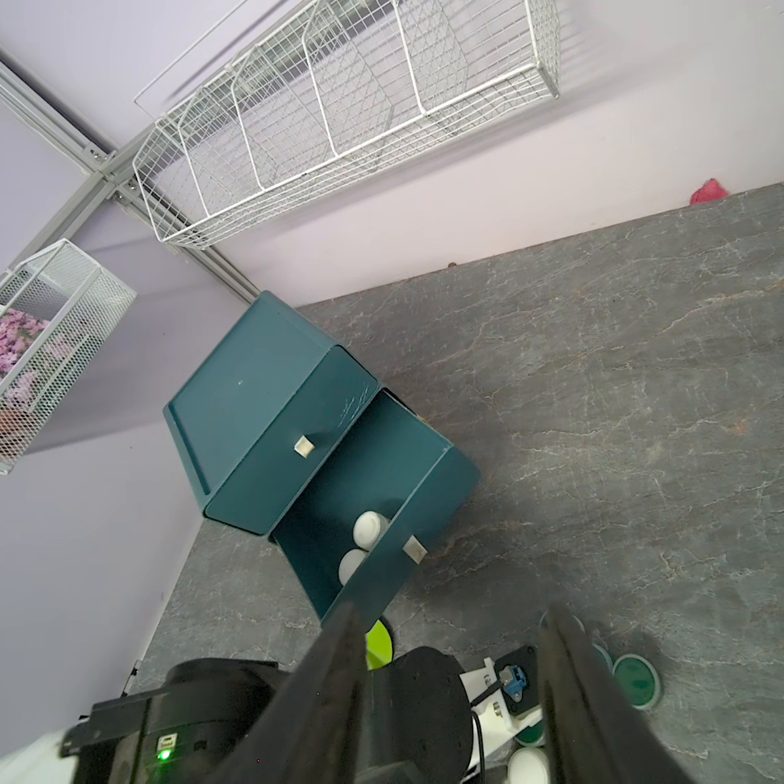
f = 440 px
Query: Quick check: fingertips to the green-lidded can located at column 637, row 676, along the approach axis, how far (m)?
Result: 0.150 m
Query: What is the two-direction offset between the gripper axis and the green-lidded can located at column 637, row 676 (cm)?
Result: 14.7 cm to the right / 25.7 cm down
